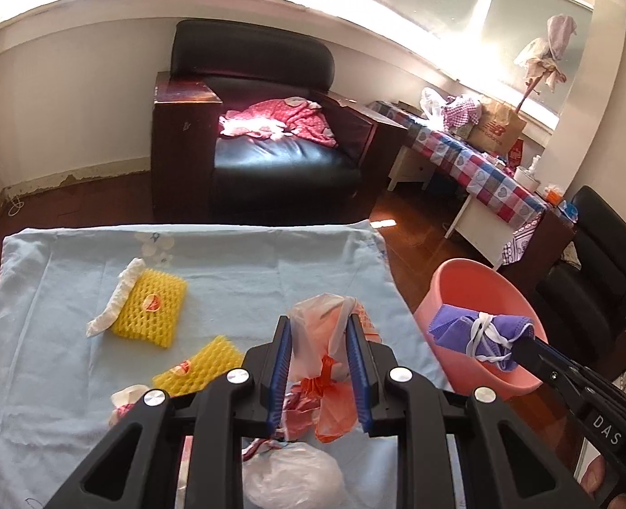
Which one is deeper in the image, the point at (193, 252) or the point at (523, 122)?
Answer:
The point at (523, 122).
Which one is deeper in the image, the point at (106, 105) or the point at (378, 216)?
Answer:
The point at (378, 216).
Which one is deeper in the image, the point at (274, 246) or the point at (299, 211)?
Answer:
The point at (299, 211).
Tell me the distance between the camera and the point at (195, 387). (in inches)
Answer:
7.4 inches.
